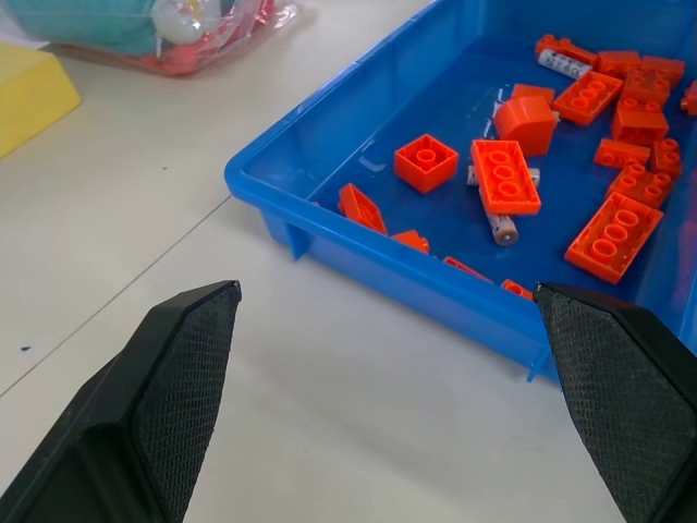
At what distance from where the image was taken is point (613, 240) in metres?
0.230

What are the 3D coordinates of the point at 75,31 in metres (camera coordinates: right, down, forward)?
(-0.288, -0.246, 0.444)

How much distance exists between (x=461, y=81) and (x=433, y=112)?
5.5cm

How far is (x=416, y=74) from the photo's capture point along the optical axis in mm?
351

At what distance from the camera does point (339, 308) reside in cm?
24.2

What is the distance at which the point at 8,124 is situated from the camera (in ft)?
1.186

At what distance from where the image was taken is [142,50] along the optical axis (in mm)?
433

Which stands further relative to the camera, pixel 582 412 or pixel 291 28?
pixel 291 28

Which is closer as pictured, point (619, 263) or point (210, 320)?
point (210, 320)

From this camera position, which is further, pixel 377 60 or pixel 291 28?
pixel 291 28

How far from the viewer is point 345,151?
31.3cm

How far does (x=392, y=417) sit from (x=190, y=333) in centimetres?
15.0

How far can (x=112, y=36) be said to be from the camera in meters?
0.434

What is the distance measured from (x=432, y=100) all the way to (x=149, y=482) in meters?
0.355

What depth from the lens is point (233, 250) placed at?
27.2 cm

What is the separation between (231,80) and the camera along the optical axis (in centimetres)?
41.3

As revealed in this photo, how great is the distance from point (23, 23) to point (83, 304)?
402mm

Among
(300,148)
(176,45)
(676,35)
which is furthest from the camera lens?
(176,45)

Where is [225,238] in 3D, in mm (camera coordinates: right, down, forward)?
(-80, -17, 278)

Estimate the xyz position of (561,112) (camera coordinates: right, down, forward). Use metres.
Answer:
(0.159, -0.113, 0.315)

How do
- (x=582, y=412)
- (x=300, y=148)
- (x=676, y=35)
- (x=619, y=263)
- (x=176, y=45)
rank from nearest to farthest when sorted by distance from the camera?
(x=582, y=412), (x=619, y=263), (x=300, y=148), (x=676, y=35), (x=176, y=45)

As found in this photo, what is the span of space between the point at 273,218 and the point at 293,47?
0.948 feet

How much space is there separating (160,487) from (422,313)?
0.603ft
